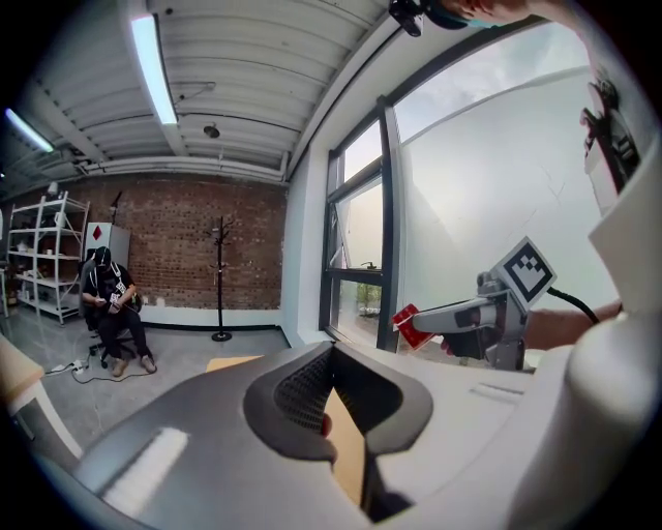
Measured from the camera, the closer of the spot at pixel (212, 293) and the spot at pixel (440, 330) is the spot at pixel (440, 330).
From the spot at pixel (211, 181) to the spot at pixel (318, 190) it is 193 cm.
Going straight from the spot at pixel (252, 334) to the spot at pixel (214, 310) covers 74 cm.
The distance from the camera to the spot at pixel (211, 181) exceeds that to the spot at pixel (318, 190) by 33 cm.
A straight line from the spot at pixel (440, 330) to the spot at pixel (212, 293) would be 282 cm long.
